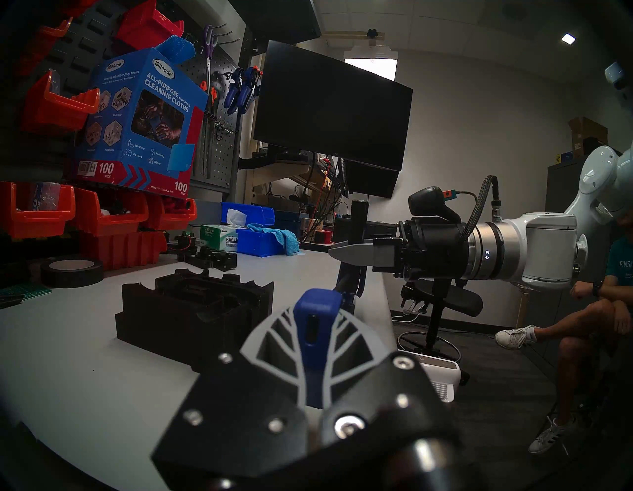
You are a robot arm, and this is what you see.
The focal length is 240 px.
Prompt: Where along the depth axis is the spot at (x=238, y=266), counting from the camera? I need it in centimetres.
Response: approximately 59 centimetres

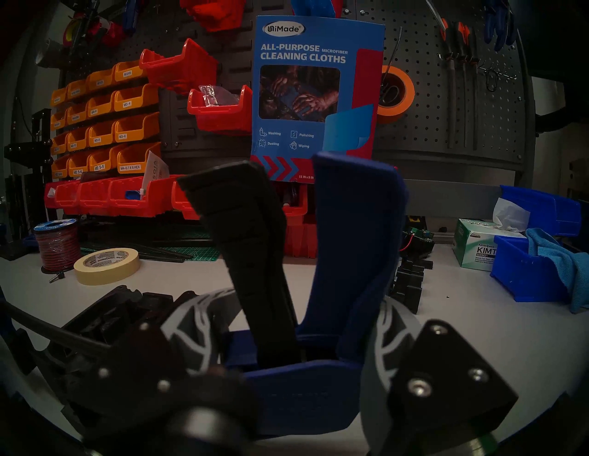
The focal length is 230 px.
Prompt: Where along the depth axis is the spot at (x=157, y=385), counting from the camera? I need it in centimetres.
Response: approximately 5 centimetres

